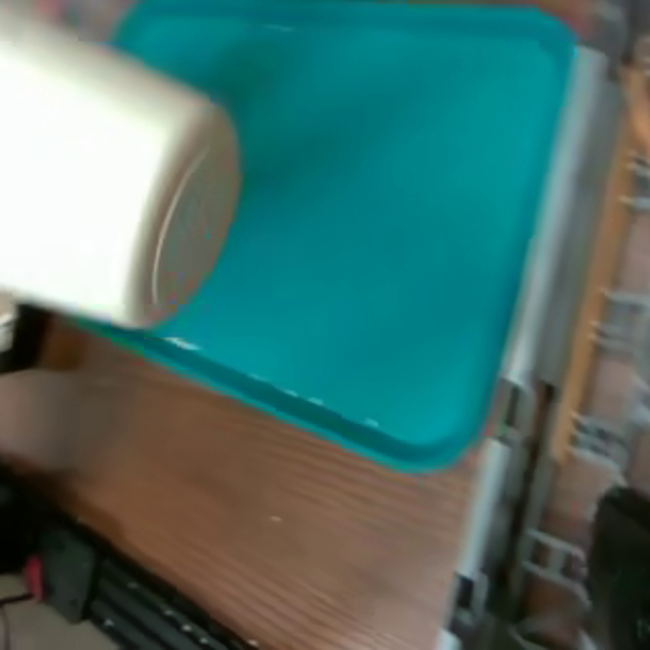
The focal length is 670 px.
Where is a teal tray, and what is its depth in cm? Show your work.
Location: (391, 97)
Edge pixels: (321, 435), (348, 0)
Apparent size = sqrt((348 - 321)^2 + (435 - 0)^2) = 436 px
Actual size: about 31.2 cm
Depth = focal length * actual size / apparent size = 670 * 31.2 / 436 = 47.9 cm
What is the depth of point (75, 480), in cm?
60.8
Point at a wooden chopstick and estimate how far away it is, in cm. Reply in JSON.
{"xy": [634, 81], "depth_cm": 35.2}
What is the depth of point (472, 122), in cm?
43.7
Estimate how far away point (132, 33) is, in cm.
61.7
